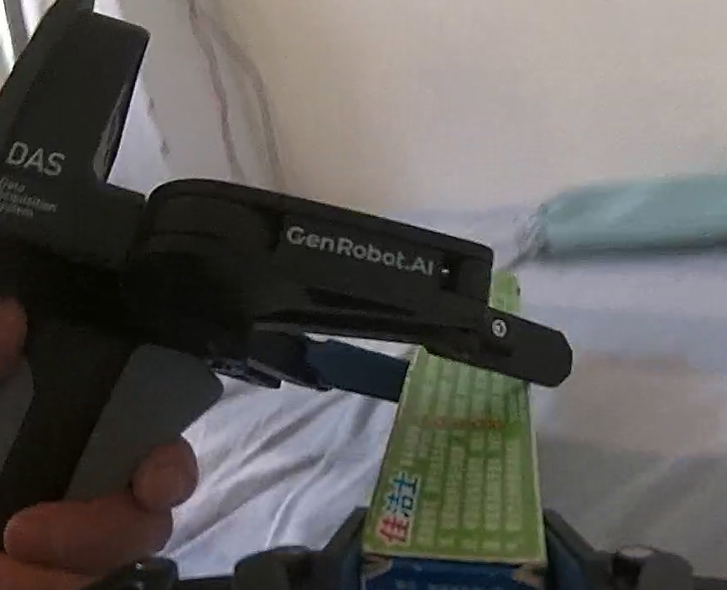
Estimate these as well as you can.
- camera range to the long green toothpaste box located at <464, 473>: 12.5 cm.
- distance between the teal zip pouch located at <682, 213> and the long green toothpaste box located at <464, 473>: 35.9 cm.
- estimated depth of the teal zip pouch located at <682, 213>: 40.2 cm.
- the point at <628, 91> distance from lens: 53.2 cm.
